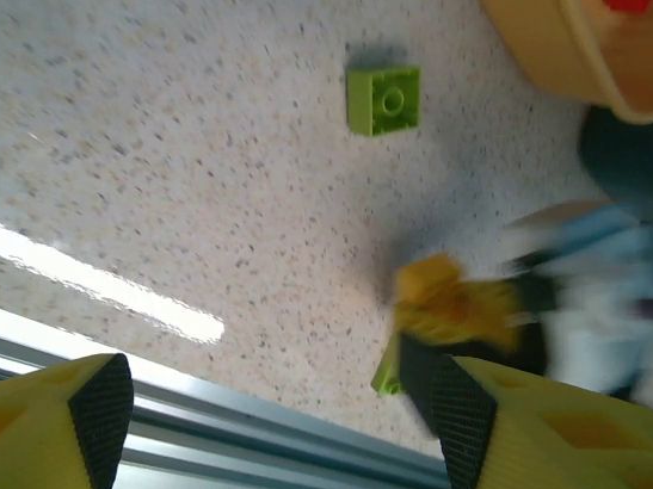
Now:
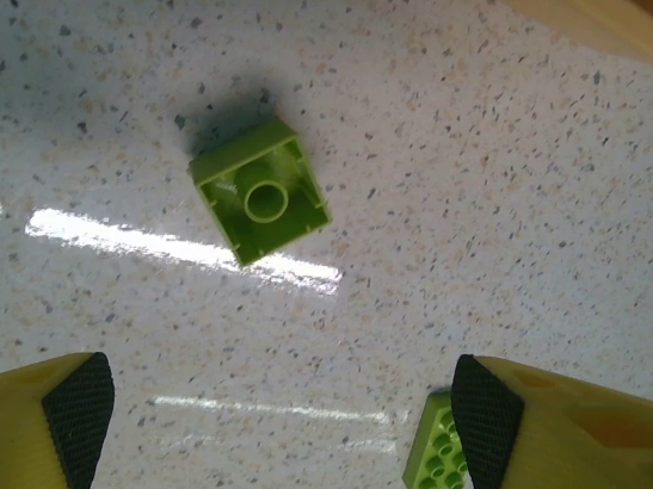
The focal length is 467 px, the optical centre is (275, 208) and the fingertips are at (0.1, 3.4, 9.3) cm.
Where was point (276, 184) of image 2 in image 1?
[400, 93]
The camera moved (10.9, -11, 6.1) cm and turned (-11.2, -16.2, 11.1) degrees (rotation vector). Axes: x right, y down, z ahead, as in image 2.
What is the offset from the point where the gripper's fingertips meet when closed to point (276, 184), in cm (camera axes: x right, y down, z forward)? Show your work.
Match in image 1: (400, 93)
Lens distortion: small
Without the rotation = (400, 93) rotated by (11.2, 16.2, -11.1) degrees = (534, -75)
Parallax in y = -75 - 184 = -259 px
Pixels from centre = -75 - 208 = -283 px
Depth = (focal length × move down - pixels from centre × move ahead) / parallax = (467 × (-11) - (-283) × 6.1) / (-259) = (-5137 - (-1726.3)) / (-259) = -3410.7 / (-259) = 13.2 cm
Right of the camera = (x - centre x) × depth / focal length = (276 - 275) × 13.2 / 467 = 0.0 cm
Down from the camera = (y - centre y) × depth / focal length = (184 - 208) × 13.2 / 467 = -0.7 cm
Offset = (right, down, depth) - fingertips = (0.0, -0.7, 13.2) - (0.1, 3.4, 9.3) = (-0.1, -4.1, 3.9) cm
If I closed now, would that point be between the fingertips? no
